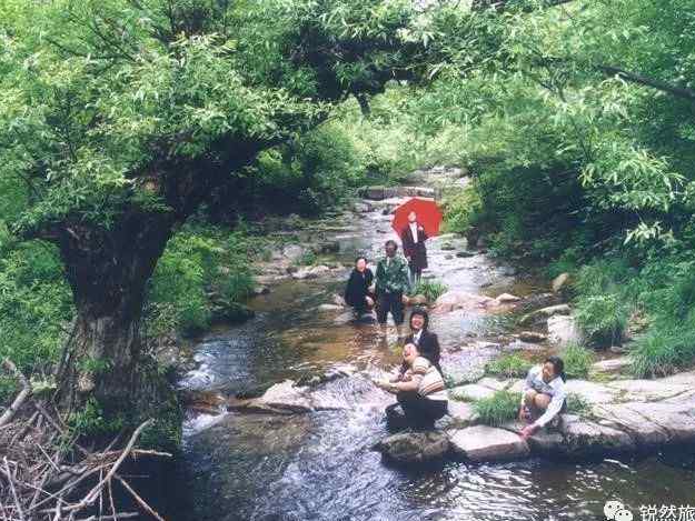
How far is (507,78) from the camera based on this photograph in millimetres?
6480

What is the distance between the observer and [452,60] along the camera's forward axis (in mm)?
7029

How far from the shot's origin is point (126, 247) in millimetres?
8382

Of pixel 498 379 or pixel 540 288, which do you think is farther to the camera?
pixel 540 288

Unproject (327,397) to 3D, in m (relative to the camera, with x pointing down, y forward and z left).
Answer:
(2.12, 10.78, 0.31)

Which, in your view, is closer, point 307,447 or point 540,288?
point 307,447

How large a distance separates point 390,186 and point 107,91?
28.4 m

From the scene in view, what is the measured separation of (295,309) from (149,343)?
6.81m

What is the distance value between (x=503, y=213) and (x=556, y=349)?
9.32 meters

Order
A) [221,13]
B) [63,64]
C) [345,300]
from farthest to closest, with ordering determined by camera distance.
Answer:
[345,300], [221,13], [63,64]

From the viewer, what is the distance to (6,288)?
895 cm

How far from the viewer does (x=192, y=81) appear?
6.80 metres

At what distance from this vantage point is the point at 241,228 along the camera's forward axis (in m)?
23.2

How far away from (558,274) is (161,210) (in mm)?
10887

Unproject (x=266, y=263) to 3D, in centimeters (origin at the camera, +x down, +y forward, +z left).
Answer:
(10, 2144, 250)

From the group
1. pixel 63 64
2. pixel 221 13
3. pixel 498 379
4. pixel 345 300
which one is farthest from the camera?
pixel 345 300

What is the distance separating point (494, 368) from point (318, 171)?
20.0 metres

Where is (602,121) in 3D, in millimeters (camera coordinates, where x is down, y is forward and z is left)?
(-1297, 6483, -2376)

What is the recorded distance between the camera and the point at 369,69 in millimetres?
8366

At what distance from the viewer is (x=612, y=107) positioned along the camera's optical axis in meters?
5.72

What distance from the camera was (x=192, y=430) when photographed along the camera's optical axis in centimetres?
1029

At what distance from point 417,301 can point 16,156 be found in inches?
404
